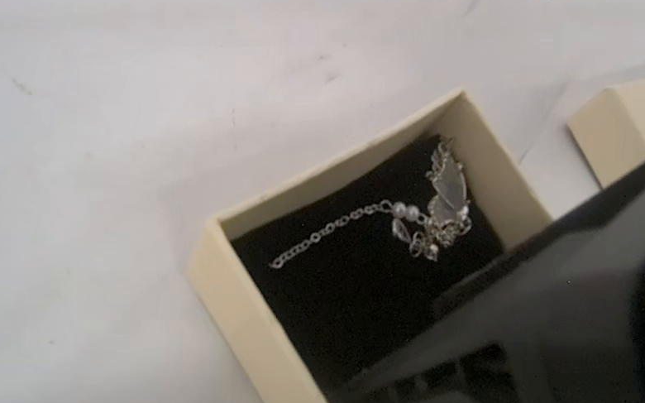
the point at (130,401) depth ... 4.9 inches
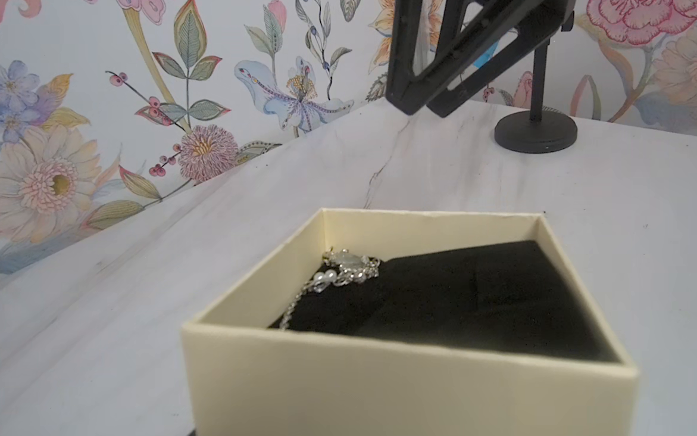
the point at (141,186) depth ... 23.2 inches
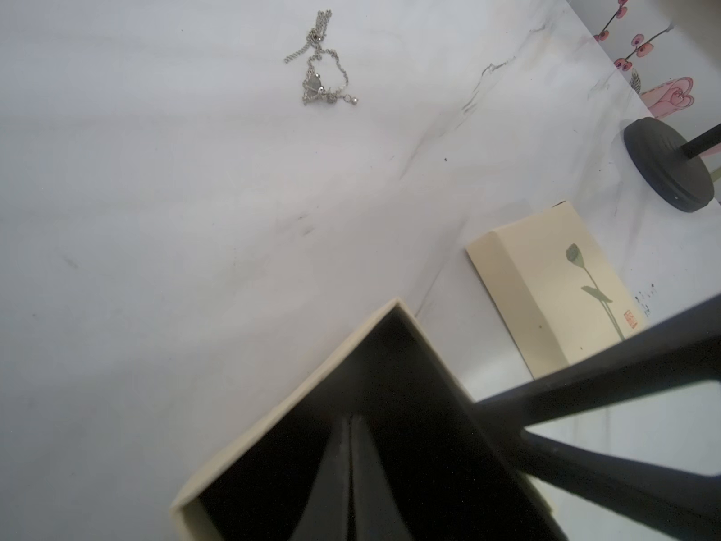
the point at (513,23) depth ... 13.7 inches
